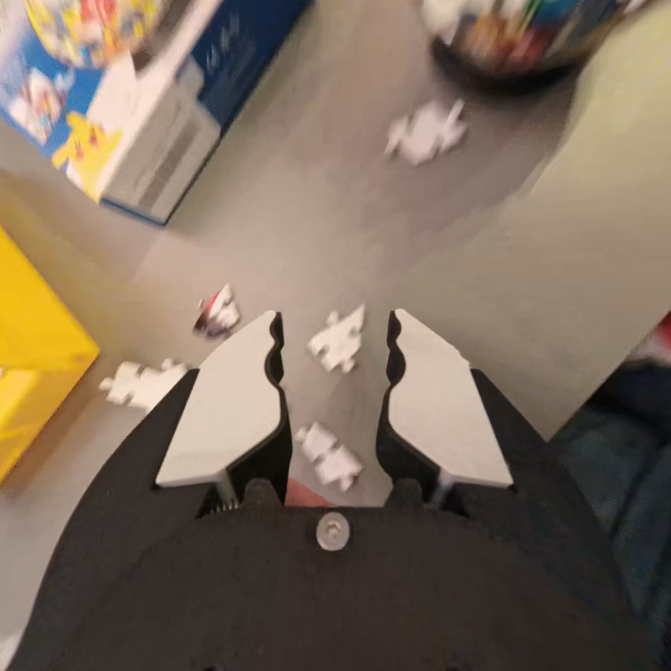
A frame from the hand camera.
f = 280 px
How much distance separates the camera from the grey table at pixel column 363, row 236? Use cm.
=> Approx. 17.6 centimetres.
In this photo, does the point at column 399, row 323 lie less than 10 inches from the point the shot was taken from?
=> Yes.
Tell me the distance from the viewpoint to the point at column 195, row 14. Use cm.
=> Approx. 14.9 centimetres.
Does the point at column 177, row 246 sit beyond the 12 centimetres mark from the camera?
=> Yes.
